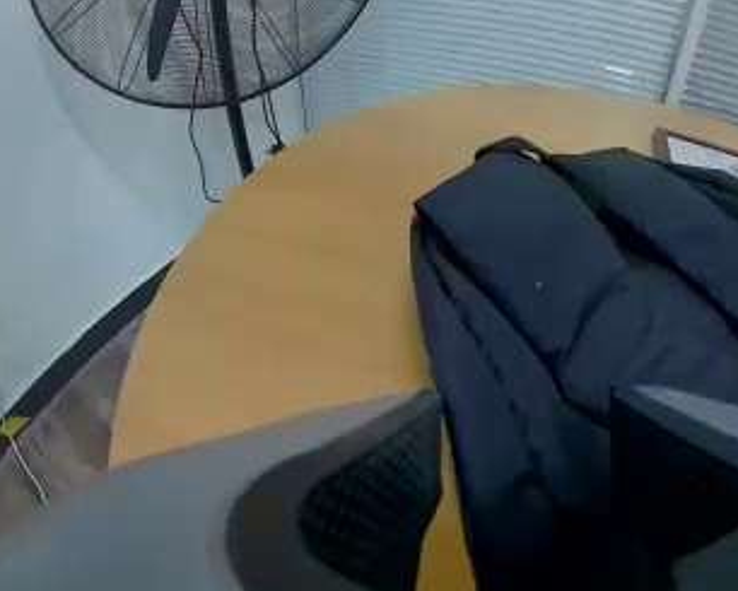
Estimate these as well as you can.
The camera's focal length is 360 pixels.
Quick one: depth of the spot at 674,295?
148 mm
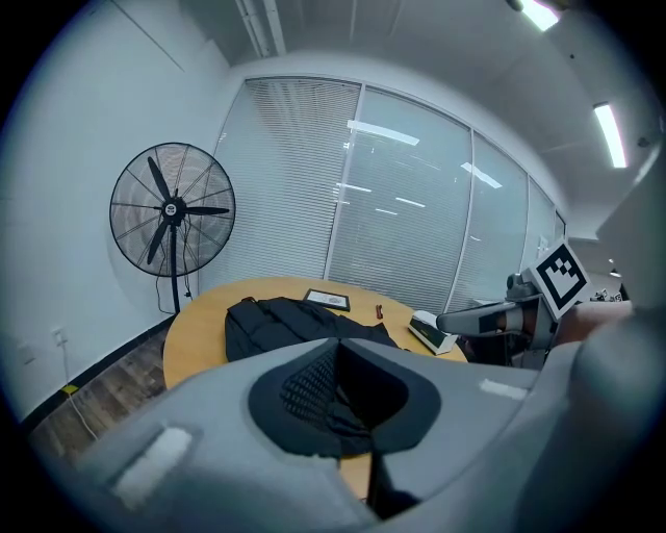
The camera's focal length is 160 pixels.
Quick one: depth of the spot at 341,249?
1101 mm
